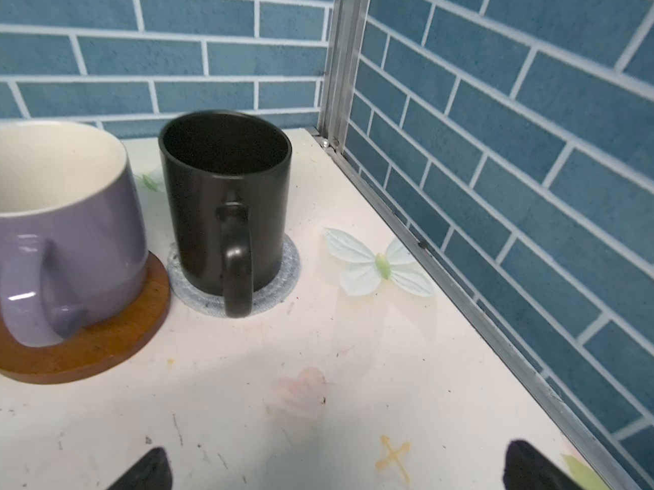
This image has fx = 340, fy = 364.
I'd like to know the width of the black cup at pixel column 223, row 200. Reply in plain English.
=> My estimate is 7.5 cm.
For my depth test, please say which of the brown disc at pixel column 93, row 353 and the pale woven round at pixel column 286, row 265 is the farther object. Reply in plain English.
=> Farther: the pale woven round
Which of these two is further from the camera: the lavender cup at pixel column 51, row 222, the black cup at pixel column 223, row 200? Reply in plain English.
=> My answer is the black cup.
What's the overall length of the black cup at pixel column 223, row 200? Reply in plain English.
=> I'd guess 13.5 cm.
